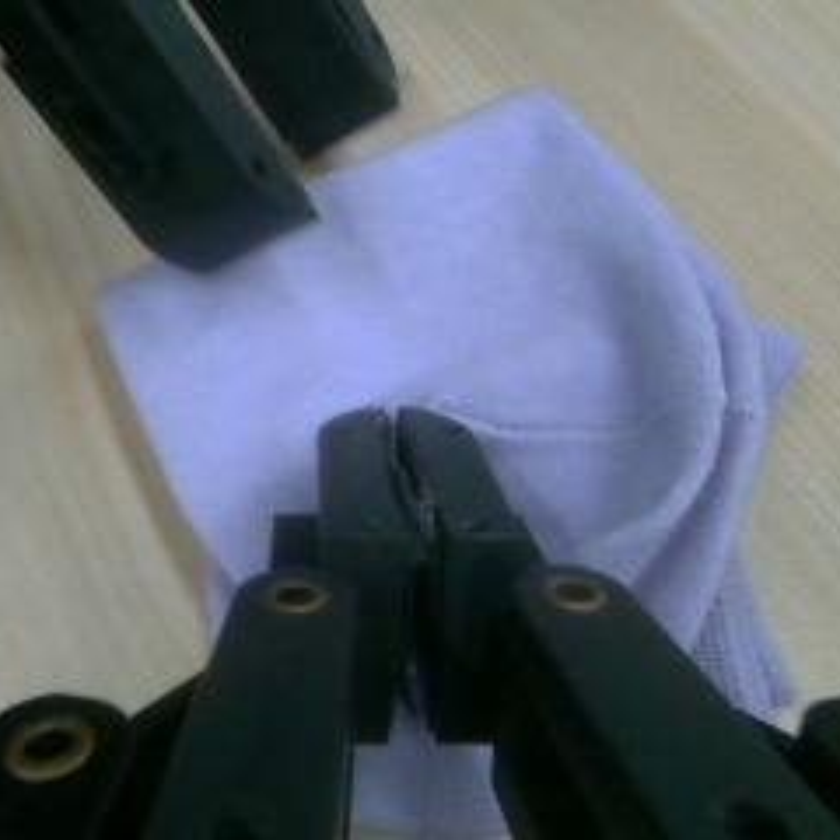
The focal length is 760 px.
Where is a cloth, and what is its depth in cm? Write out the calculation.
Location: (495, 292)
Edges: (101, 309), (763, 420)
Size in pixels = √((763 − 101)² + (420 − 309)²) = 671 px
Real size ≈ 10.0 cm
Distance from the camera = focal length × real size / size in pixels = 760 × 10.0 / 671 = 11.3 cm
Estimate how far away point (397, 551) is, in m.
0.07
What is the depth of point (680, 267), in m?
0.10
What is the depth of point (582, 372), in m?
0.10
